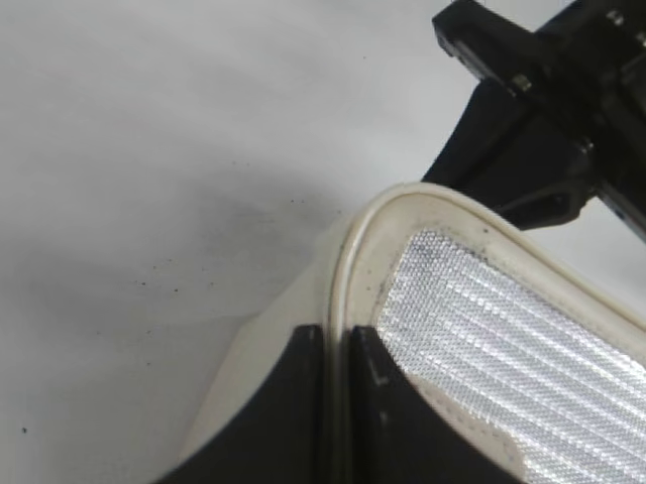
From the lens, point [219, 66] is about thirty-two centimetres away.
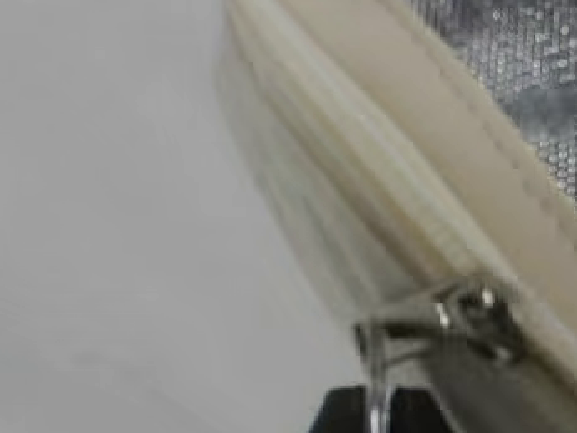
From the lens, point [111, 397] is about twenty-five centimetres away.
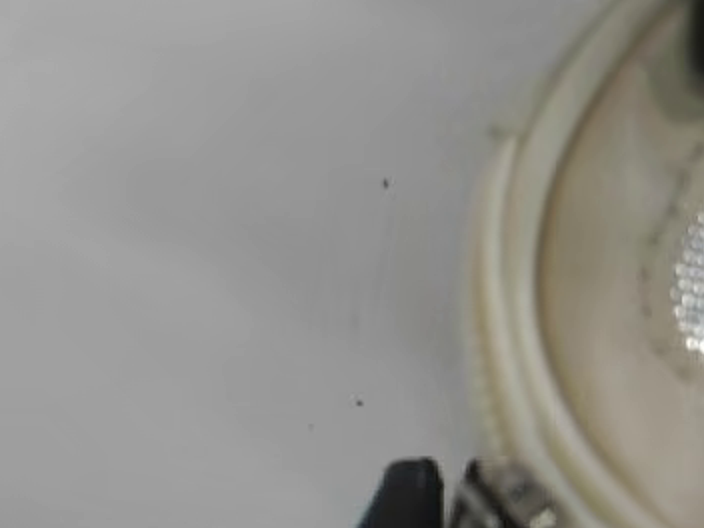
From the lens, point [305, 177] is about twenty-six centimetres away.
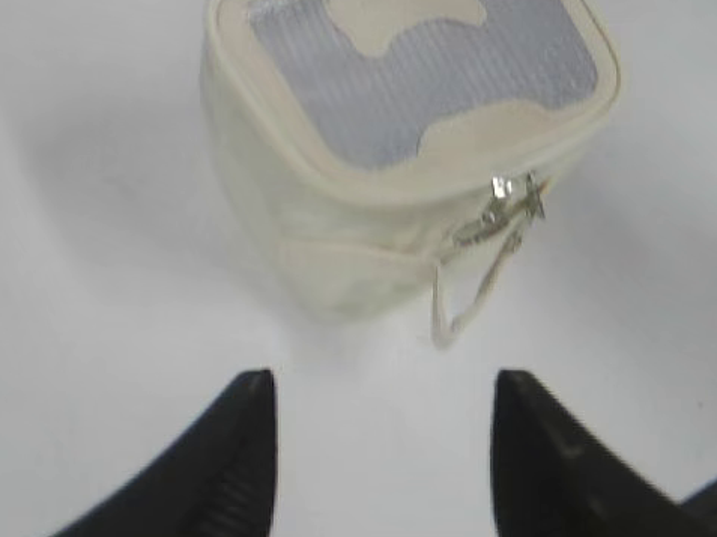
From the lens, the bag at [399, 109] is about thirty-three centimetres away.
